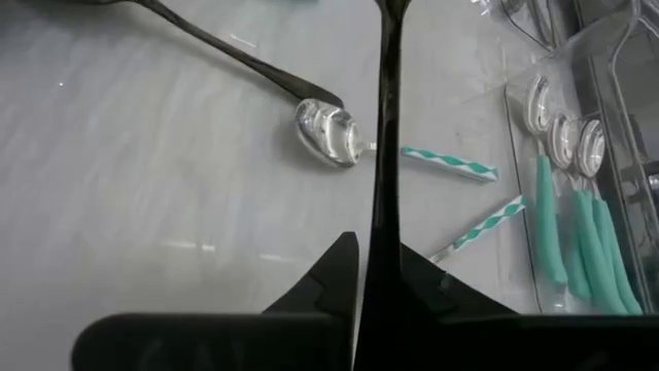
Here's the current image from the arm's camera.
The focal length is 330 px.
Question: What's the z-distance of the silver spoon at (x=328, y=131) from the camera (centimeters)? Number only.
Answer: 17.4

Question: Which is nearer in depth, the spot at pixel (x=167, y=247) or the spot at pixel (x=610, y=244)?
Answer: spot at pixel (x=167, y=247)

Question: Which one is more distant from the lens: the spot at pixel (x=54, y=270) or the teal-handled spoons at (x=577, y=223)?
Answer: teal-handled spoons at (x=577, y=223)

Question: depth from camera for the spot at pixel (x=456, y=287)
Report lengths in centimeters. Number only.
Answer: 6.8

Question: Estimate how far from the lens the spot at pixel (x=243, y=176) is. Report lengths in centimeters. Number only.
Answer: 16.3

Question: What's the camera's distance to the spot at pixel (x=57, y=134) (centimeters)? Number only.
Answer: 12.9

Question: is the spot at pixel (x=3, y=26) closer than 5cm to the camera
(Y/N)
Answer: N

